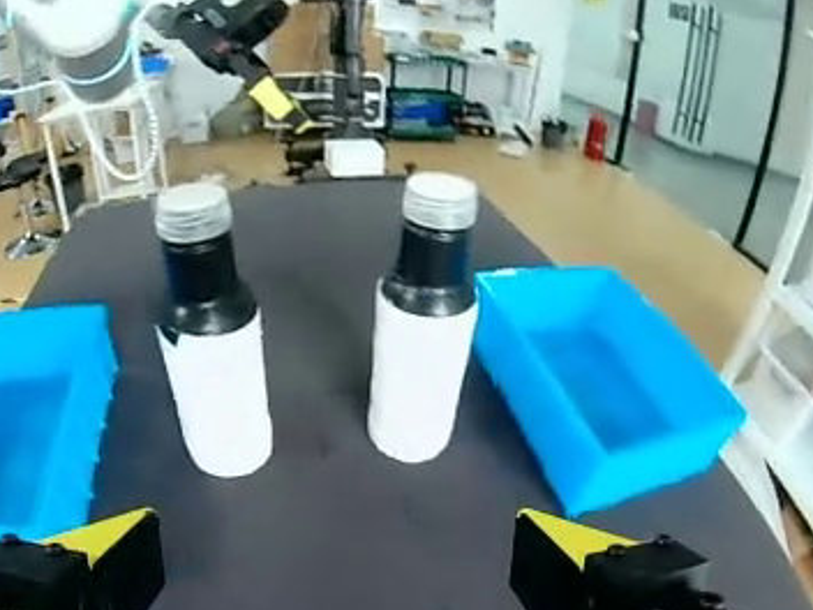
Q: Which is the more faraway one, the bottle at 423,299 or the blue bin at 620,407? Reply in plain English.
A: Of the bottle at 423,299 and the blue bin at 620,407, the one farther from the camera is the blue bin.
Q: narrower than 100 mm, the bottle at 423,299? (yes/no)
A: Yes
